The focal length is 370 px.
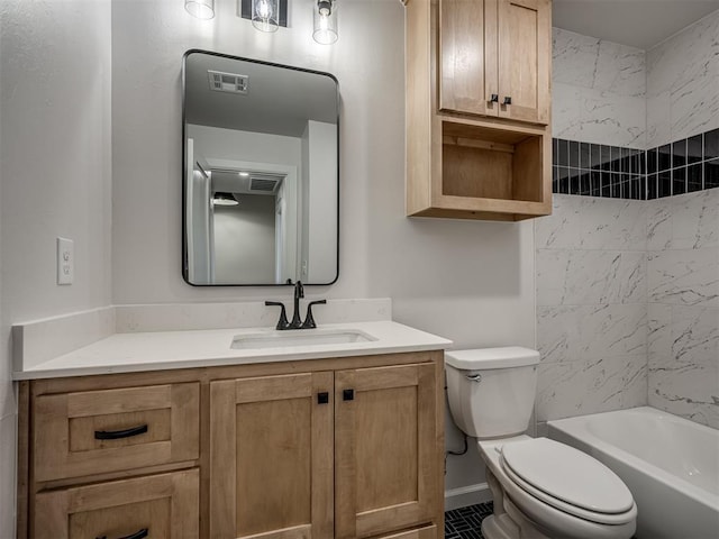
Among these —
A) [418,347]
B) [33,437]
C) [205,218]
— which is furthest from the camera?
[205,218]

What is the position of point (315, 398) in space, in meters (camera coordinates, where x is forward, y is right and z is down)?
(1.15, -0.14, 0.40)

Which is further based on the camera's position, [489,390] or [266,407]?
[489,390]

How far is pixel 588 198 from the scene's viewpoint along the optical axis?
219 cm

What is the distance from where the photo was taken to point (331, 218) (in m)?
1.71

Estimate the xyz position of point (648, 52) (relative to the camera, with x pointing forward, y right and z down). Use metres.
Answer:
(2.36, 1.84, -1.38)

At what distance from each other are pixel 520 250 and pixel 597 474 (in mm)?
1092

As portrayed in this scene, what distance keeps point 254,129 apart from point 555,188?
1.66m

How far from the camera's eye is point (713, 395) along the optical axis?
198 cm

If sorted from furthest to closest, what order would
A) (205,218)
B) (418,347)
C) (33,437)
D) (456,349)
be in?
(456,349) > (205,218) > (418,347) > (33,437)

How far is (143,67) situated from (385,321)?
1.48 m

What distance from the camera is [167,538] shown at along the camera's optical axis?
1.02 meters

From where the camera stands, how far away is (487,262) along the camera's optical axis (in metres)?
1.96

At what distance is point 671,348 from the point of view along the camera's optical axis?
2197 mm

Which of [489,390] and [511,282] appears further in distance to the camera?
[511,282]

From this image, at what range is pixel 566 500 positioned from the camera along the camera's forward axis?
3.94ft

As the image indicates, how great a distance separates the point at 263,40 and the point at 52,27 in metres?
0.81

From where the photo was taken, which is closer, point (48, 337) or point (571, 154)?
point (48, 337)

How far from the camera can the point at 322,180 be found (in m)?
1.70

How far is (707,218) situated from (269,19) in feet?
8.08

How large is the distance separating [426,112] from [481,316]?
105 cm

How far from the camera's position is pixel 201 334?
145cm

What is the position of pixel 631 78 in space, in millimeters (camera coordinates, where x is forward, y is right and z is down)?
(2330, 1716, -1207)
